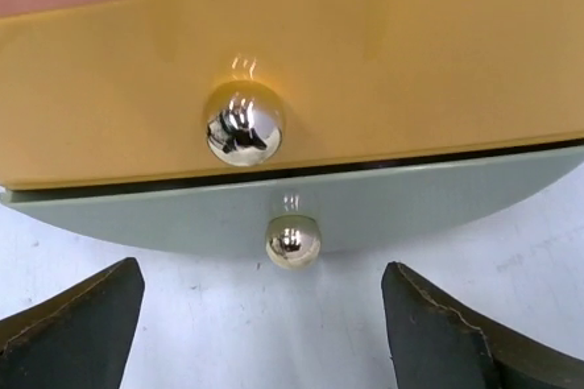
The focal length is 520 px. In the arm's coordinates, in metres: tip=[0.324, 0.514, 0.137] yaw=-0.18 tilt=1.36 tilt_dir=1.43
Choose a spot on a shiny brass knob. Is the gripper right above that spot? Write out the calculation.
Shiny brass knob: pixel (244, 124)
Where the gripper would land: (307, 354)
Gap right in the image ~ 0.005 m (measured parallel to the ground, though from here the point appears left of the landing spot)
Gap up in the image ~ 0.018 m
Image right, in the arm's axes = (cos(yaw), sin(yaw)) = (cos(-0.18), sin(-0.18)) = (0.984, -0.179)
Image up, in the arm's axes = (-sin(yaw), cos(yaw)) = (0.179, 0.984)
Move = gap right * image right + gap up * image up = 0.005 * (0.984, -0.179) + 0.018 * (0.179, 0.984) = (0.008, 0.017) m
Target = tip + move = (0.324, 0.514) + (0.008, 0.017) = (0.332, 0.531) m
Length of the move = sqrt(0.008**2 + 0.017**2) = 0.019 m
Lined up (within 0.02 m)? 0.019 < 0.02, so yes
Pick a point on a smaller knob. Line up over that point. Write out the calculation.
Smaller knob: pixel (294, 241)
Where the gripper would land: (307, 354)
Gap right in the image ~ 0.007 m (measured parallel to the ground, though from here the point appears left of the landing spot)
Gap up in the image ~ 0.019 m
Image right, in the arm's axes = (cos(yaw), sin(yaw)) = (cos(-0.18), sin(-0.18)) = (0.984, -0.179)
Image up, in the arm's axes = (-sin(yaw), cos(yaw)) = (0.179, 0.984)
Move = gap right * image right + gap up * image up = 0.007 * (0.984, -0.179) + 0.019 * (0.179, 0.984) = (0.010, 0.017) m
Target = tip + move = (0.324, 0.514) + (0.010, 0.017) = (0.334, 0.531) m
Length of the move = sqrt(0.010**2 + 0.017**2) = 0.01972 m
Lined up already (within 0.02 m)? 0.01972 < 0.02, so yes
